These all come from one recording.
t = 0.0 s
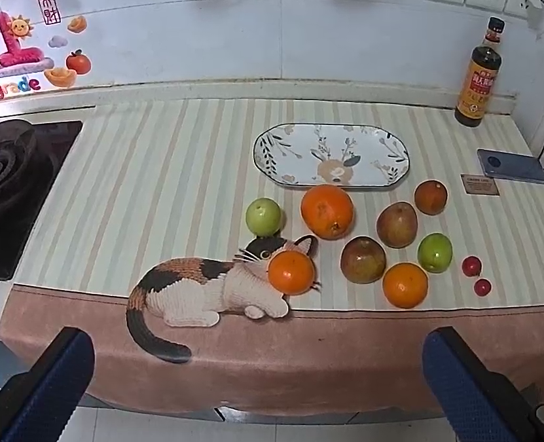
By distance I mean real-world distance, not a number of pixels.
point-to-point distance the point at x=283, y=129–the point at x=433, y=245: 35 centimeters
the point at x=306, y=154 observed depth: 71 centimeters
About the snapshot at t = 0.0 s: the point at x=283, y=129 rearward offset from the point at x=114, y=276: 16 centimeters
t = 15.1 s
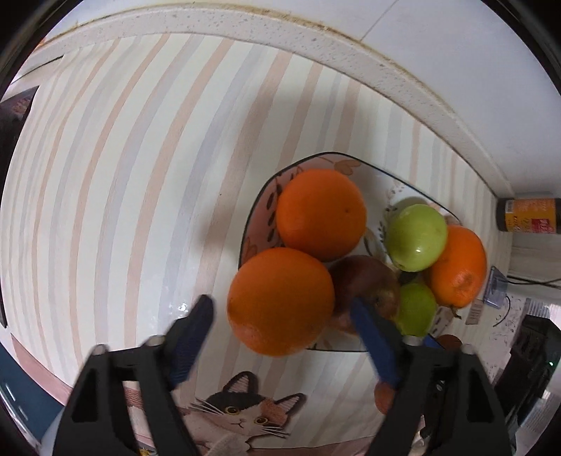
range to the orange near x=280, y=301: 10 centimeters
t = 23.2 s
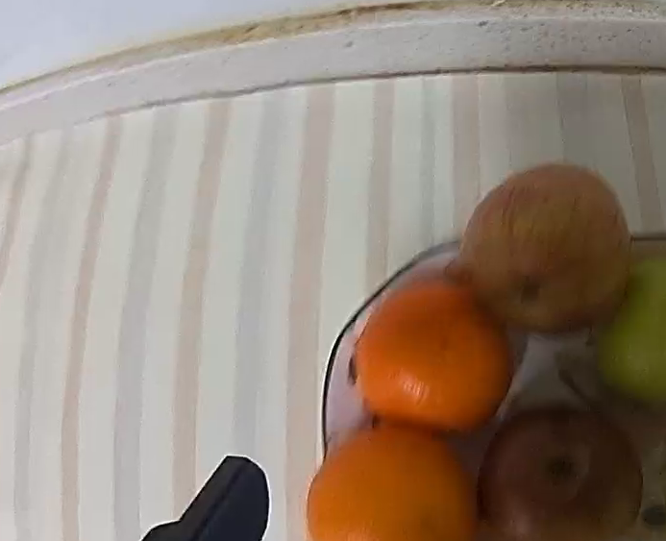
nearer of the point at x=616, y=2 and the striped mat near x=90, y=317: The point at x=616, y=2
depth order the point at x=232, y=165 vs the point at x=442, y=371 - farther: The point at x=232, y=165
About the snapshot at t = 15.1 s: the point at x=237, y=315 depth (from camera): 10 centimeters
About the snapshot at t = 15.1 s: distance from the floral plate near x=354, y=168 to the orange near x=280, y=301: 12 centimeters
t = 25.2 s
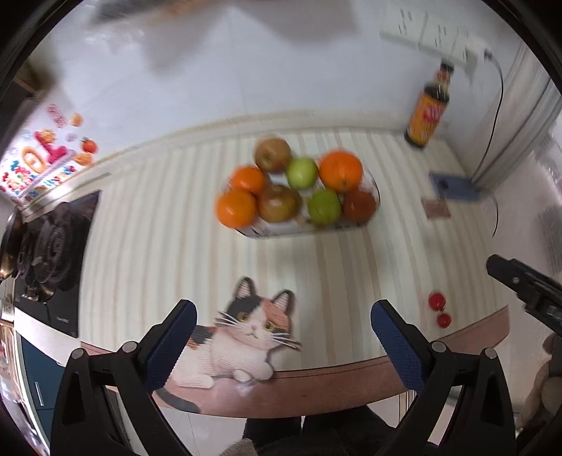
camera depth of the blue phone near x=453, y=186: 38 centimeters
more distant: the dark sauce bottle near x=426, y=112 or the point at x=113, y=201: The point at x=113, y=201
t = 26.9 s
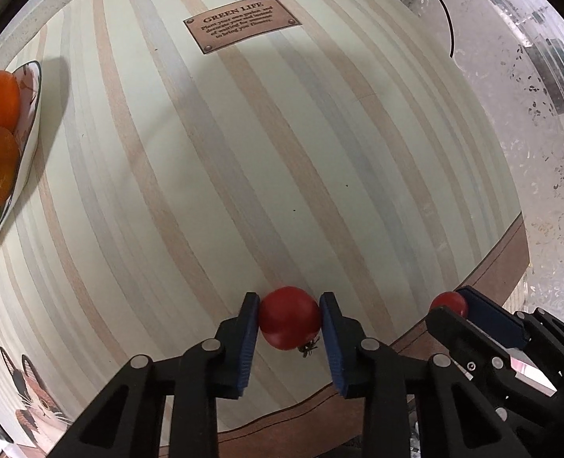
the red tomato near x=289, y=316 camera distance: 10 centimeters
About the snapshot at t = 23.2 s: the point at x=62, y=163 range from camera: 37 centimeters
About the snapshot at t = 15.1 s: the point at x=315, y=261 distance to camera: 12 centimeters
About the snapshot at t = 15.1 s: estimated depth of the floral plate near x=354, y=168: 16 centimeters
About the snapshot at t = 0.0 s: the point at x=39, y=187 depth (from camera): 68 centimeters
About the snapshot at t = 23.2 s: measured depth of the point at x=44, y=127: 38 centimeters
